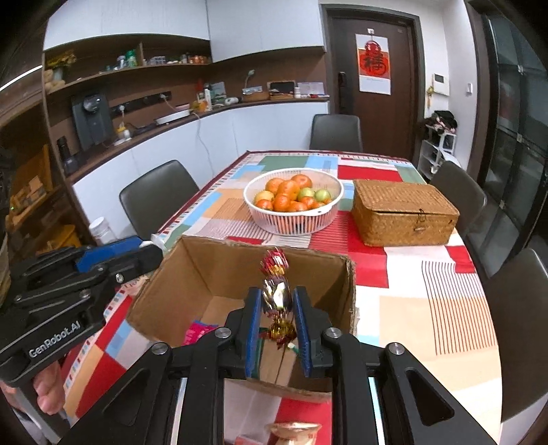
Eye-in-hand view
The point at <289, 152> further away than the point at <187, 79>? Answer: No
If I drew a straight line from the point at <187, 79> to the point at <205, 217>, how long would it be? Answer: That's roughly 74.6 in.
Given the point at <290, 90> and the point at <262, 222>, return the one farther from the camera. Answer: The point at <290, 90> is more distant.
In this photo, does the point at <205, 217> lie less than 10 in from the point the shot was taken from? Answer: No
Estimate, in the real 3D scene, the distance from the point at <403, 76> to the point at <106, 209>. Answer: It comes to 104.5 in.
